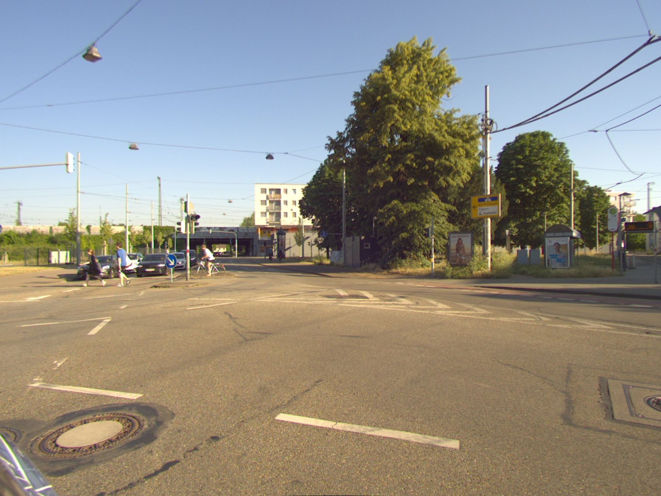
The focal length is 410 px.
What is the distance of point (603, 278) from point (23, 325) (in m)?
23.9

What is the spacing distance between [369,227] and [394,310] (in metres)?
39.6

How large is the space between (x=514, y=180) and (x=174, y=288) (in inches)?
1341

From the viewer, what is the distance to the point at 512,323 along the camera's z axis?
8.34 meters

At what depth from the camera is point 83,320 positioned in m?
8.51

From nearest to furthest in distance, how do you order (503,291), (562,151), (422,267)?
1. (503,291)
2. (422,267)
3. (562,151)

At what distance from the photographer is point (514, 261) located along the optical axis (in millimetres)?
23227

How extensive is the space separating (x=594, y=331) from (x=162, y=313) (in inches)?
350

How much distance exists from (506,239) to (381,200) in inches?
791

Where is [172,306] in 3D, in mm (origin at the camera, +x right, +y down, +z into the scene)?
(-4069, 1452, 10689)

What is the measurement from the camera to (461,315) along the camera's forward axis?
923 centimetres

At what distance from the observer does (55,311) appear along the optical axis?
1014cm

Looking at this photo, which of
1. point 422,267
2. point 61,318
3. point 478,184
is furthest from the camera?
point 478,184

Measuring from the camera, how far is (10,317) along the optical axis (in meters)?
9.42

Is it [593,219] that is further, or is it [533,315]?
[593,219]

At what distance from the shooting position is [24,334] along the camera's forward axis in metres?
7.21

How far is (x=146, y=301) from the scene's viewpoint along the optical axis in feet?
39.7

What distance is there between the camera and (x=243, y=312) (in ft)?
31.0

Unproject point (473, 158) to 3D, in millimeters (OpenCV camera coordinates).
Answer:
(9925, -6040, 28297)

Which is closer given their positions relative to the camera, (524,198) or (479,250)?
(479,250)

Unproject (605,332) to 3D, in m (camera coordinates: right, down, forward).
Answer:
(5.02, 1.50, 7.44)

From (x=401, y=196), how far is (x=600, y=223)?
67.2 metres

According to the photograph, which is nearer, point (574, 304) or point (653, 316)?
point (653, 316)
